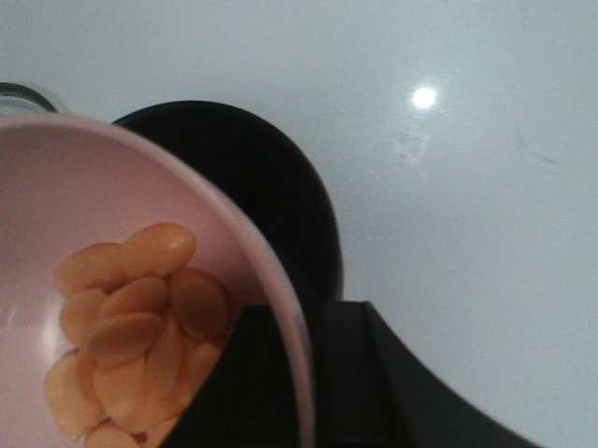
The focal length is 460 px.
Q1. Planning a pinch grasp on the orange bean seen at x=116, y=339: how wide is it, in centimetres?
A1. 1.5 cm

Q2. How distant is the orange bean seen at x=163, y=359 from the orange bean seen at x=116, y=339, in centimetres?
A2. 1.7 cm

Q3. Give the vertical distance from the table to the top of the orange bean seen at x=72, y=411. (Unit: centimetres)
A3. 15.3 cm

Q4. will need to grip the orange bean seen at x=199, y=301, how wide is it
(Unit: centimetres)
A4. 2.0 cm

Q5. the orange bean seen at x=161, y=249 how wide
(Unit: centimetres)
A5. 1.7 cm

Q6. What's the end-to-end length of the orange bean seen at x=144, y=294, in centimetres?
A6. 1.9 cm

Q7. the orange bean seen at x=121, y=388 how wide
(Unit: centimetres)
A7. 1.5 cm

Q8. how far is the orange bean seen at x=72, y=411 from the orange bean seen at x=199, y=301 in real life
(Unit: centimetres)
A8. 5.4 cm

